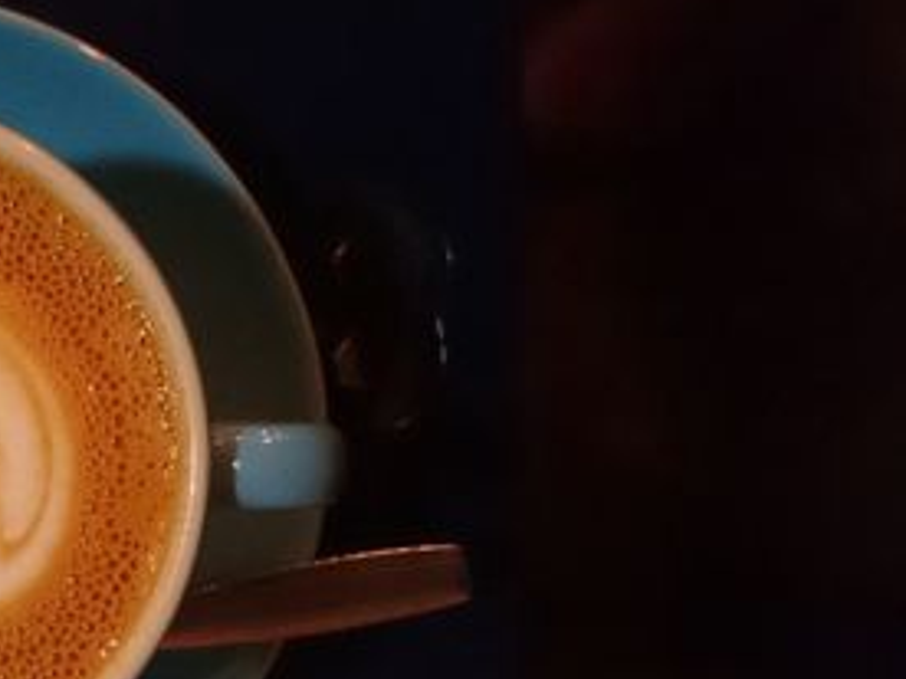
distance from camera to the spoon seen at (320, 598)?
Roughly 18.2 inches from the viewpoint.
